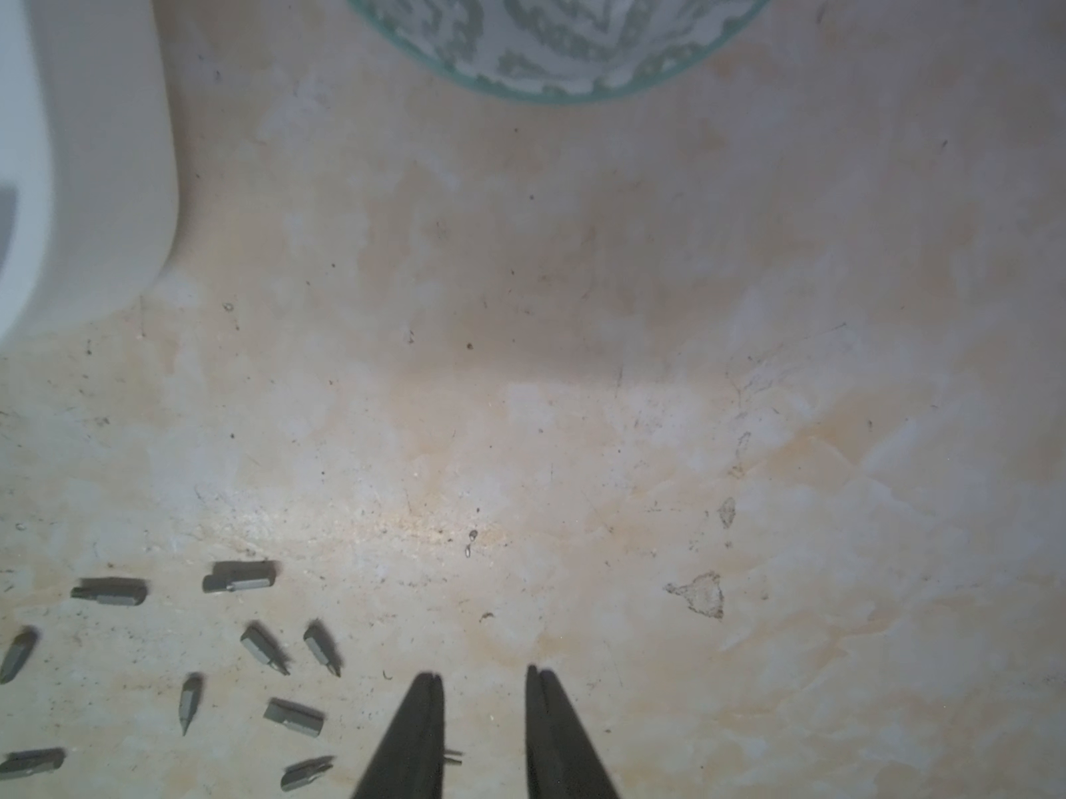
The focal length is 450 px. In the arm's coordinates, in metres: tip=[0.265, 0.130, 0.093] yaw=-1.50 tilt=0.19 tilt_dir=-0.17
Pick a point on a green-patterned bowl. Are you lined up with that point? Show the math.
Green-patterned bowl: pixel (550, 51)
Going straight down, the gripper lands at: (492, 497)
Error right in the picture ~ 0.013 m
Error up in the picture ~ 0.130 m
Picture right, in the arm's axes = (cos(yaw), sin(yaw)) = (cos(-1.50), sin(-1.50)) = (0.071, -0.997)
Picture up, in the arm's axes = (-sin(yaw), cos(yaw)) = (0.997, 0.071)
Move = error right * picture right + error up * picture up = 0.013 * (0.071, -0.997) + 0.130 * (0.997, 0.071) = (0.131, -0.004) m
New position = tip + move = (0.265, 0.130) + (0.131, -0.004) = (0.396, 0.126) m
Length of the move = sqrt(0.131**2 + (-0.004)**2) = 0.131 m
Lined up (within 0.02 m)? 0.131 >= 0.02, so no
